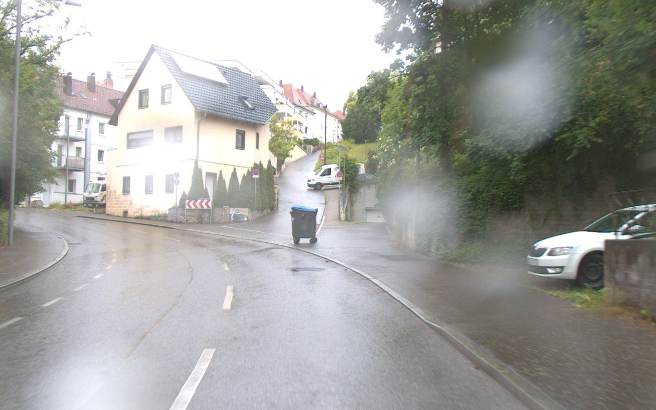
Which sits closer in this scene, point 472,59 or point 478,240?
point 478,240

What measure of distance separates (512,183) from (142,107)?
117 feet

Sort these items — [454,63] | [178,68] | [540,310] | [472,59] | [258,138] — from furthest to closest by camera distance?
1. [258,138]
2. [178,68]
3. [472,59]
4. [454,63]
5. [540,310]

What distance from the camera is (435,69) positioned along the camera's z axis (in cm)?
1787

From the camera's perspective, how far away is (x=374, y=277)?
1465 cm

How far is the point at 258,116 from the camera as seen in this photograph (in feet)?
162

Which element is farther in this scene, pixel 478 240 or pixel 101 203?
pixel 101 203

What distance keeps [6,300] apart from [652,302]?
33.0 ft

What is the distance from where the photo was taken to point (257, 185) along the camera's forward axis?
43.1 m

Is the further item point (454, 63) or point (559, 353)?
point (454, 63)

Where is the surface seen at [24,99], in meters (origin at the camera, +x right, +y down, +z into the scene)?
(-11.52, -3.81, 24.86)

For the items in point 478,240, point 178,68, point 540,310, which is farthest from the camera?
point 178,68

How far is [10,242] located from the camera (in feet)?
70.9

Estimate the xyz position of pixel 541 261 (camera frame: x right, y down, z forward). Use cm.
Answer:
(408, 103, 1273)

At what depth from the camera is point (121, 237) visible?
29.4m

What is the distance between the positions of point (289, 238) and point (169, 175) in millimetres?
18909

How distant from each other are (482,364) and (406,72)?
46.0ft

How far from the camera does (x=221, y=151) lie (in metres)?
46.1

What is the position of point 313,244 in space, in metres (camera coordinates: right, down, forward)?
(-0.54, 1.43, 24.86)

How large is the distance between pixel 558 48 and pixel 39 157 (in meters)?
24.4

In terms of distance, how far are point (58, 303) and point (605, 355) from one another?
8391 mm

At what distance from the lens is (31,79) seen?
25.2 meters

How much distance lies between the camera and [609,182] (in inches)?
716
